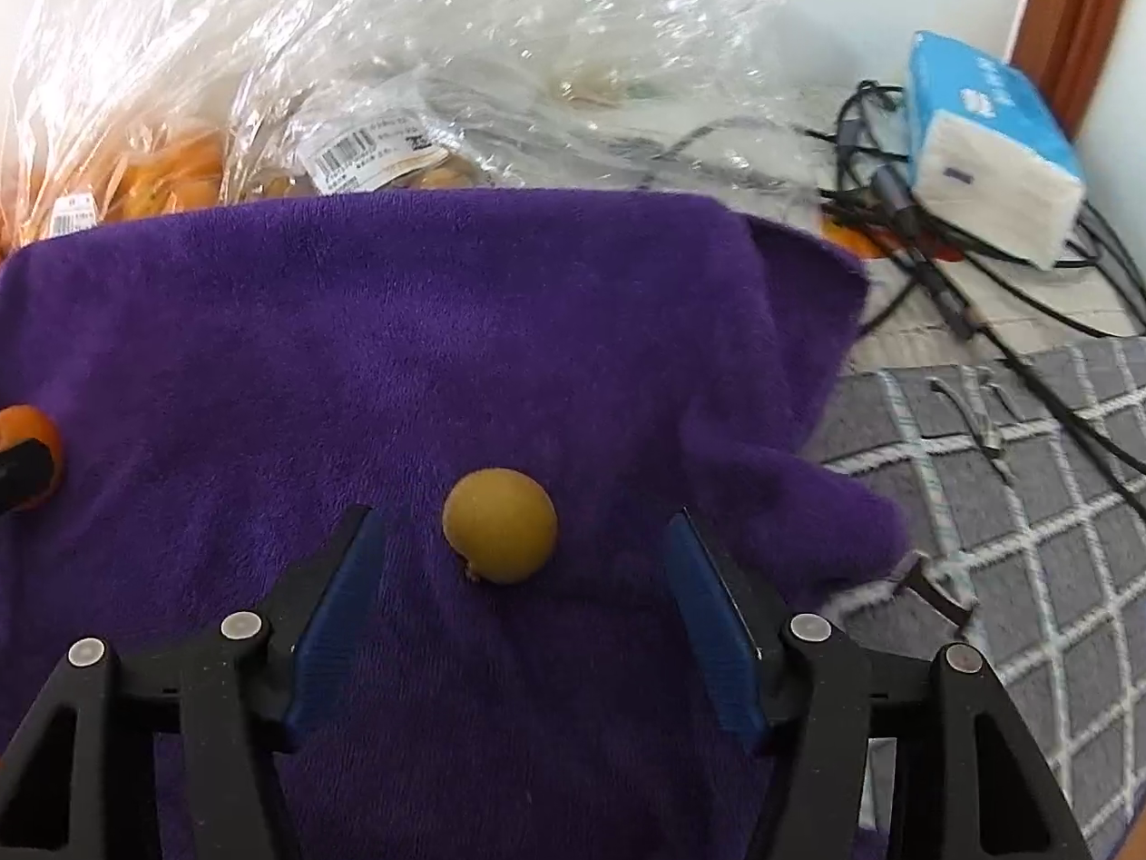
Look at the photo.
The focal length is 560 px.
Q1. From where the camera stands, is the small yellow fruit at (502, 523) or the white-and-blue box closer?
A1. small yellow fruit

Q2. Determine the physical width of the small yellow fruit at (502, 523). (Unit: cm)
A2. 2.5

Q3. How far into the scene is the purple terry towel, counting from the camera? (Unit: cm)
A3. 10.9

